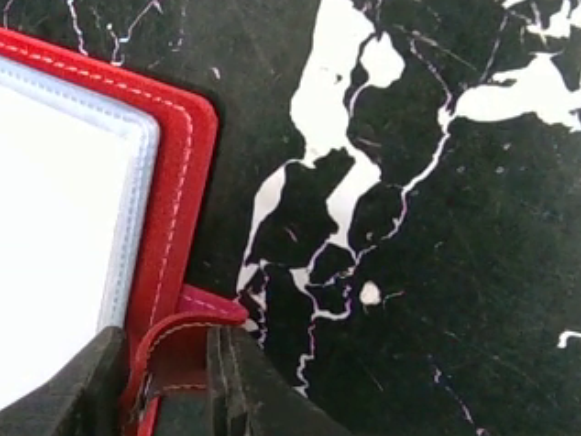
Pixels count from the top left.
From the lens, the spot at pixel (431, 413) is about 0.144 m away.
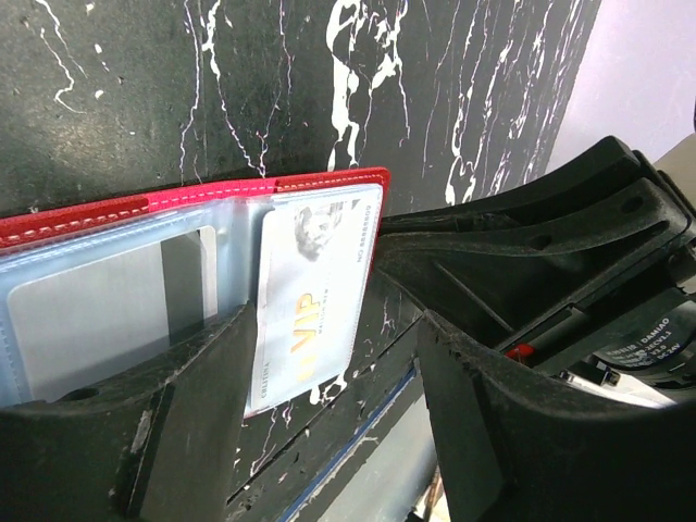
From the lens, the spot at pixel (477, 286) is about 0.193 m away.
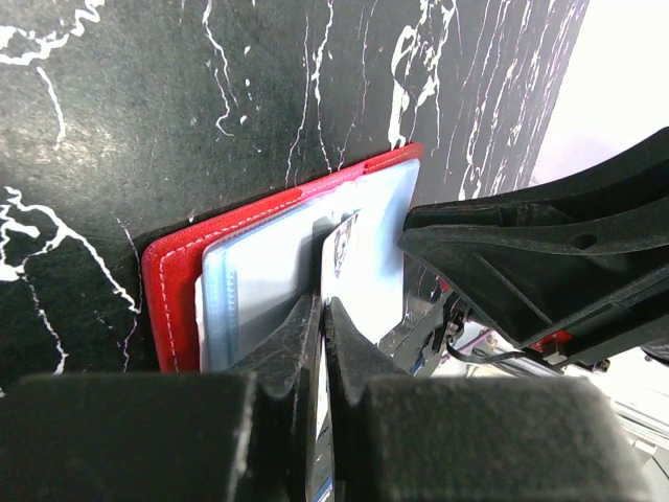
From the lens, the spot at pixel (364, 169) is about 0.170 m away.
